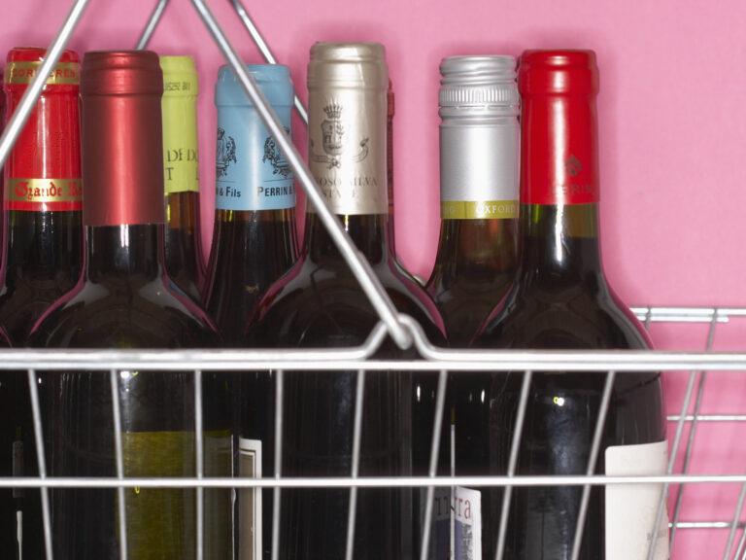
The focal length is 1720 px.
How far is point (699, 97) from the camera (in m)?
0.797
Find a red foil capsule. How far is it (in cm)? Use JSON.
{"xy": [122, 138], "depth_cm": 60.0}
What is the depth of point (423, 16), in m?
0.795
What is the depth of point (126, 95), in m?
0.599
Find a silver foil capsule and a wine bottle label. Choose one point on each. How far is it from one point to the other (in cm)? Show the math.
Silver foil capsule: at (479, 137), depth: about 66.4 cm
Wine bottle label: at (175, 506), depth: about 61.7 cm
Offset in the image plane: about 17.3 cm
Depth offset = 66.4 - 61.7 = 4.7 cm
Total distance = sqrt(offset in the image plane^2 + depth offset^2) = sqrt(17.3^2 + 4.7^2) = 17.9 cm
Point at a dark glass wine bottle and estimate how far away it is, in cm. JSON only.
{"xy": [477, 191], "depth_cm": 67.9}
